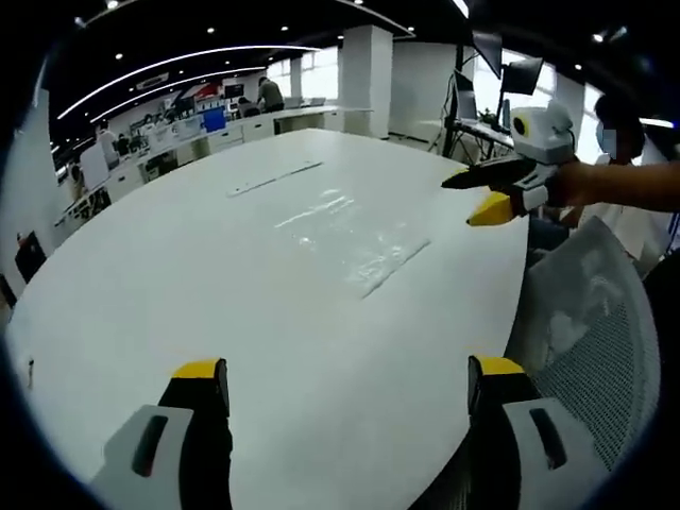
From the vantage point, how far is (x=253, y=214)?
1.338ft

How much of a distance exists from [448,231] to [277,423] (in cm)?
38.3

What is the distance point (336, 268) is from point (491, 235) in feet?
1.01

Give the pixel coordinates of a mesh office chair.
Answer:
[578, 339]

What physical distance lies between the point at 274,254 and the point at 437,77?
5.04m

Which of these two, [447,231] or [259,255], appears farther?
[447,231]

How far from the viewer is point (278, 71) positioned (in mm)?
4701

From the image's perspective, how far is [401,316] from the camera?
0.24 m

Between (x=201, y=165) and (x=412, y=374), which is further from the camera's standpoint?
(x=201, y=165)

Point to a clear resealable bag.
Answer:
(367, 242)

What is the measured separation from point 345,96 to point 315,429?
4.93 m

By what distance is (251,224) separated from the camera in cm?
37.9

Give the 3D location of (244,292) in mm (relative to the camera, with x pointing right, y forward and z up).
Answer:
(-127, 261, -46)

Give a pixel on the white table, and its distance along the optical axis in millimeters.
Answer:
(211, 286), 265 millimeters

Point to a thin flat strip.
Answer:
[273, 180]

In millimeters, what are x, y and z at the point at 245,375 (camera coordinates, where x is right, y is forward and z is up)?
(-97, 181, -116)

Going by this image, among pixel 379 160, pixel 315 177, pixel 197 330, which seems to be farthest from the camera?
pixel 379 160

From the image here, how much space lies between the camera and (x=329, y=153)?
0.73 meters

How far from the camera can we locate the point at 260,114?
115.53 inches

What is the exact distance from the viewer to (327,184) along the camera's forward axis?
1.671 ft

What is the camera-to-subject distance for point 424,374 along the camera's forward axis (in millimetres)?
187
